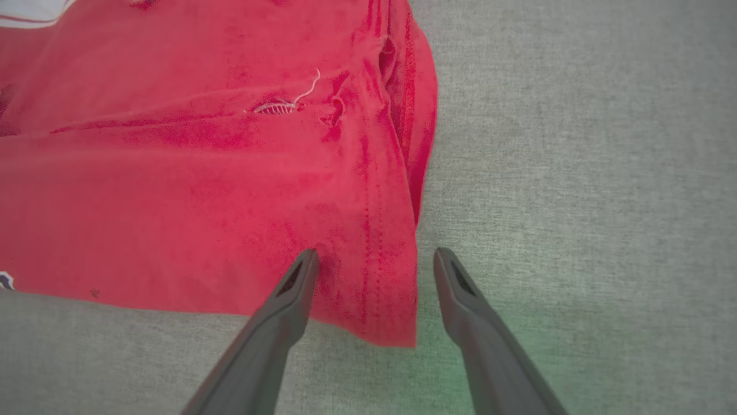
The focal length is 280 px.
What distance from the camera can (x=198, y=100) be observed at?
15.5 cm

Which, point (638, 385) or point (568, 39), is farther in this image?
point (568, 39)

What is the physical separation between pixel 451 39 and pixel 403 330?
16.0cm

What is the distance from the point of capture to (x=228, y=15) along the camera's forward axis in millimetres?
179

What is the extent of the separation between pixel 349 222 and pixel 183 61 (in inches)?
5.90

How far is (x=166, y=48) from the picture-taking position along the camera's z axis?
0.178 metres

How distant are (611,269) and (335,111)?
14.3cm

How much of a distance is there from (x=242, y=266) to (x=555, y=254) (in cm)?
14.0

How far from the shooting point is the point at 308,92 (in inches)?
5.80

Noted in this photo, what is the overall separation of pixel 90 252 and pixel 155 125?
0.076m

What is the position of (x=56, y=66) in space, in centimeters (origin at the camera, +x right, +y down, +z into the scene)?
(-22.1, -9.9, 19.1)

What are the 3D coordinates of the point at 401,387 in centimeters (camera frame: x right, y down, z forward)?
(1.5, 7.9, 12.2)

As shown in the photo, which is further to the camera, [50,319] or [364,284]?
[50,319]

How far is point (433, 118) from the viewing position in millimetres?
145

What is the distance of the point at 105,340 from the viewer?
0.151 m

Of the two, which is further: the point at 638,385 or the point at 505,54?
the point at 505,54

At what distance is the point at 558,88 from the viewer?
5.75 inches

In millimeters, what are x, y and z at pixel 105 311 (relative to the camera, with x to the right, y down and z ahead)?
(-145, 59, 154)

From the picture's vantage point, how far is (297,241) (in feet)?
0.423

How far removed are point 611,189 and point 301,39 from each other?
0.177m

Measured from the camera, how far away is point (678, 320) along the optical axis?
11.0 cm
